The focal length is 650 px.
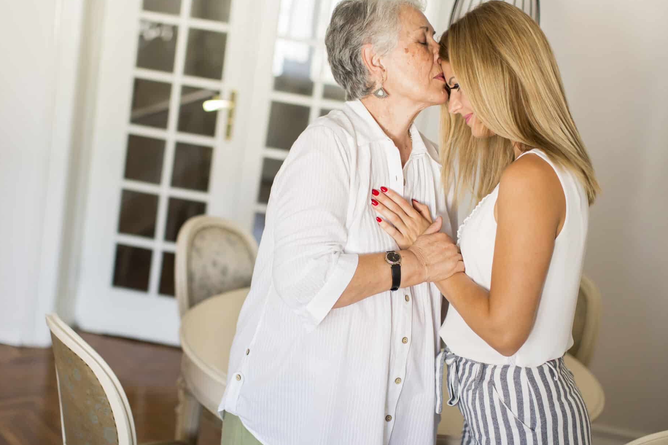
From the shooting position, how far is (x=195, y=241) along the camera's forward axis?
2.68m

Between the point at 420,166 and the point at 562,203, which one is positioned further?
the point at 420,166

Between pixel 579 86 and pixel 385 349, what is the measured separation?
2310 mm

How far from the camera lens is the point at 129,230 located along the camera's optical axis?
387cm

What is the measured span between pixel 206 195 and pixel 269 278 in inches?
96.0

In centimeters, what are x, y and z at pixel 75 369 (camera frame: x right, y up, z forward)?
(-55, -31, 139)

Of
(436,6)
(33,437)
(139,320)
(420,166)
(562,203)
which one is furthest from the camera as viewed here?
(139,320)

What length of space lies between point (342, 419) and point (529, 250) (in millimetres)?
534

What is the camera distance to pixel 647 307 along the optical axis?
326 cm

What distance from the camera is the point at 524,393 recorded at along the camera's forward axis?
4.32ft

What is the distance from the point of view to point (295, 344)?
139 centimetres

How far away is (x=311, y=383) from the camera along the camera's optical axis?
138 cm

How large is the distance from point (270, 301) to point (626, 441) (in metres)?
2.68

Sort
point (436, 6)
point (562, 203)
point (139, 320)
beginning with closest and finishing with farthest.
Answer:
1. point (562, 203)
2. point (436, 6)
3. point (139, 320)

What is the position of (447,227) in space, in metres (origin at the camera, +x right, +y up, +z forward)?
(0.28, -0.01, 1.64)

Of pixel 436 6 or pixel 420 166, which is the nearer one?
pixel 420 166

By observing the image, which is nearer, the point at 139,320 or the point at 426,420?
the point at 426,420

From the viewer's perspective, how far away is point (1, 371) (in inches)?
129

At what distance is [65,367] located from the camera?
1.44m

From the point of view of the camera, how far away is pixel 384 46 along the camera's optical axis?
153 cm

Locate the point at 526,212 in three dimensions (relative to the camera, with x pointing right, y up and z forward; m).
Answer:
(0.36, 0.02, 1.23)

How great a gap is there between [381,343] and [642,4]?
2.56 m

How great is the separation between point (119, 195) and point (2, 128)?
2.29 ft
